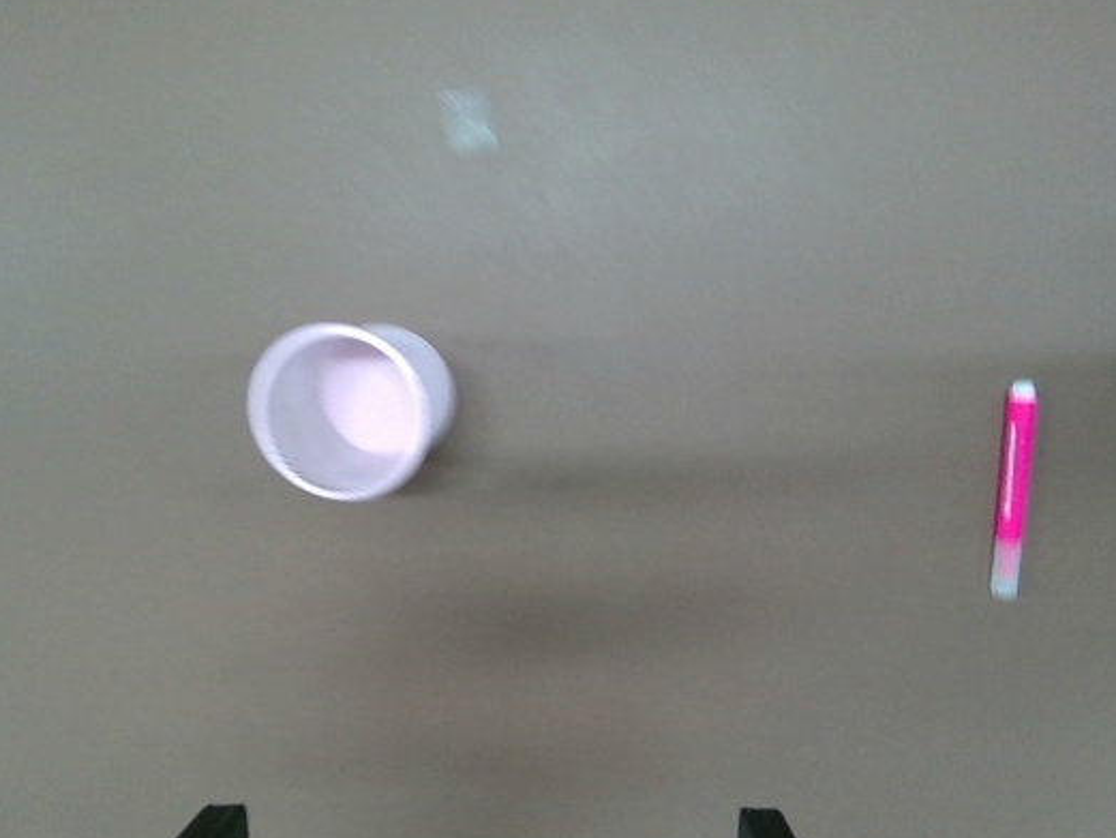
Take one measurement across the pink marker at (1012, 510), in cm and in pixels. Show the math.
True span ~ 13.9 cm
Edges: (1005, 599), (1024, 379)
Apparent span = sqrt((1024 - 1005)**2 + (599 - 379)**2) = 221 px
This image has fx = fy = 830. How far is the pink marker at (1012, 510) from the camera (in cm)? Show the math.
Depth = focal length * true span / apparent span = 830 * 13.9 / 221 = 52.2 cm
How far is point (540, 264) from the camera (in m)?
0.478
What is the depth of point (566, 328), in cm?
48.7
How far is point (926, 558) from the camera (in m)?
0.519
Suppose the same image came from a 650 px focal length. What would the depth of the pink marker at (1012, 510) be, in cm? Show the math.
Depth = focal length * true span / apparent span = 650 * 13.9 / 221 = 40.9 cm
